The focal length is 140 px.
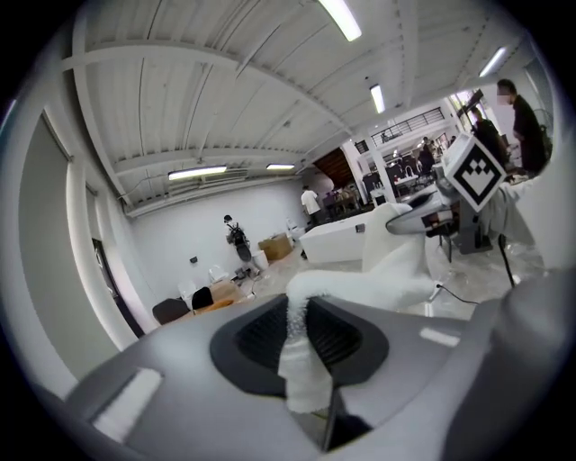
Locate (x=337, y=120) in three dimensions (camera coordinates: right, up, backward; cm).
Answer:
(103.2, 250.3, -255.7)

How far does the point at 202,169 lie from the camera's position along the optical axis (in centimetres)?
219.5

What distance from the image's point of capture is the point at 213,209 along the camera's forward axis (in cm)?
352.0

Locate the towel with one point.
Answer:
(301, 346)

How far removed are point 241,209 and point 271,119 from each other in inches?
109.04

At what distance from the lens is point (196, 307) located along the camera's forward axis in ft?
3.88

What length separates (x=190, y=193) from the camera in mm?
2763

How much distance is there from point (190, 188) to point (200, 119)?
1928 mm

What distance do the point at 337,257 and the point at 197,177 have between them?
12.156 feet

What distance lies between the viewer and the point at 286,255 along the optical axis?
159.05 inches

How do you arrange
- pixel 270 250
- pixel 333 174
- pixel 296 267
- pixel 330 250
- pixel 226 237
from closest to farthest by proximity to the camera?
pixel 330 250, pixel 296 267, pixel 226 237, pixel 270 250, pixel 333 174

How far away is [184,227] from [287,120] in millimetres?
3453

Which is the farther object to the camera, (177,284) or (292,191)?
(292,191)

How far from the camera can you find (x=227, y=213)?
12.377ft

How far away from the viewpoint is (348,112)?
8.478 ft

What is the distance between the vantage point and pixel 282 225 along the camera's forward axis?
16.911 feet

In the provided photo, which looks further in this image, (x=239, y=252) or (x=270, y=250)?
(x=270, y=250)

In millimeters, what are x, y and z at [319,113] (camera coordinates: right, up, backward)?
(572, 2465, -2374)
